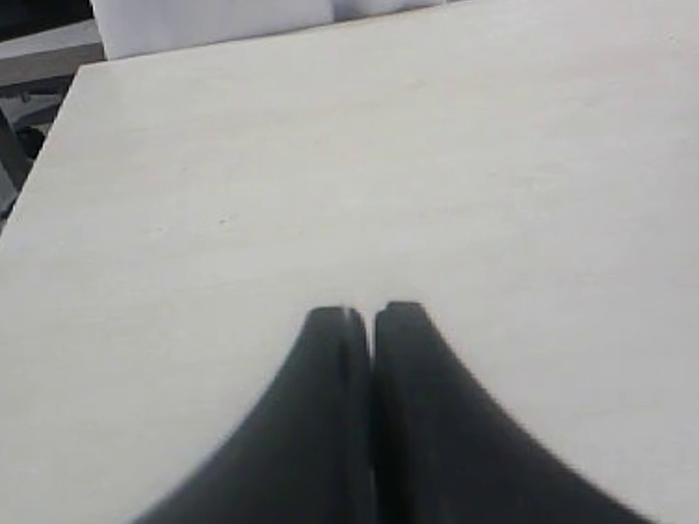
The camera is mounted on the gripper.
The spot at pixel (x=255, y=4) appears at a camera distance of 660 millimetres.
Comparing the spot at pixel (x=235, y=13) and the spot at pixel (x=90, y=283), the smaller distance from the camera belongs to the spot at pixel (x=90, y=283).
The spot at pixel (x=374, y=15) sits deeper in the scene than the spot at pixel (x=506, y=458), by 595 millimetres.
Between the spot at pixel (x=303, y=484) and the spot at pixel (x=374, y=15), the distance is 633 millimetres.
